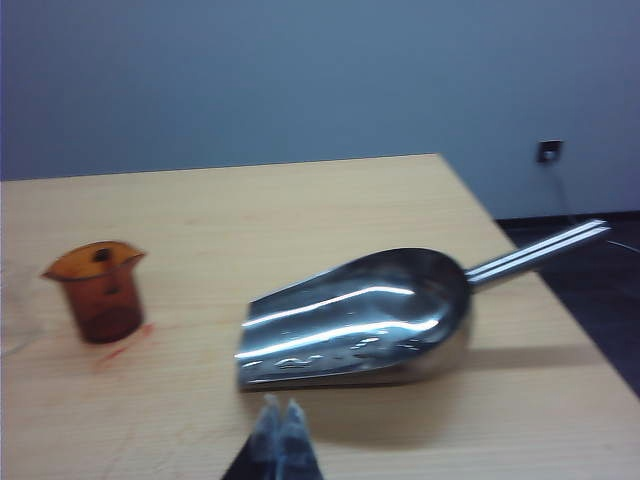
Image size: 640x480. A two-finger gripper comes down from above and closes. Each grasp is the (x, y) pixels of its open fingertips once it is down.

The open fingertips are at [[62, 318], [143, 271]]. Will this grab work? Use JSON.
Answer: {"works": true}

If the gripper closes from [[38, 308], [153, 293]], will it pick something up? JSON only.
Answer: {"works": true}

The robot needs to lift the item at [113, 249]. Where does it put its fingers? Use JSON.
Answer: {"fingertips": [[61, 319], [141, 269]]}

